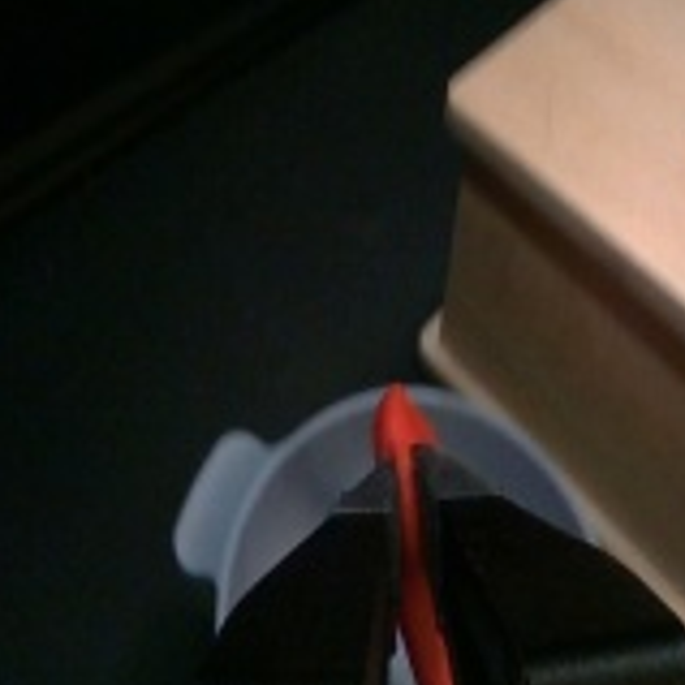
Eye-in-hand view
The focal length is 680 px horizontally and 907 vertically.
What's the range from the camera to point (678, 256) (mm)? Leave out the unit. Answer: 232
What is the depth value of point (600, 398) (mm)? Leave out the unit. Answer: 278
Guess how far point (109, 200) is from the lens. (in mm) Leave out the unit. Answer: 445
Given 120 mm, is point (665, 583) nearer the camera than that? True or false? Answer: False
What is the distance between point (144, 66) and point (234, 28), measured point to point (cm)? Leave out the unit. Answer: 6.9
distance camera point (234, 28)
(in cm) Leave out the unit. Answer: 50.8
